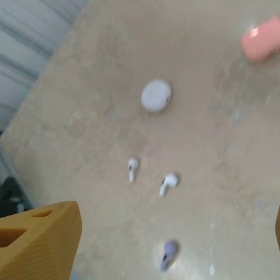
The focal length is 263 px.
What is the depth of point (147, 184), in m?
0.363
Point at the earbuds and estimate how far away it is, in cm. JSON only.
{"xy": [167, 183], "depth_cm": 33.4}
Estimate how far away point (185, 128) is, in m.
0.363
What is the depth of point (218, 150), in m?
0.324
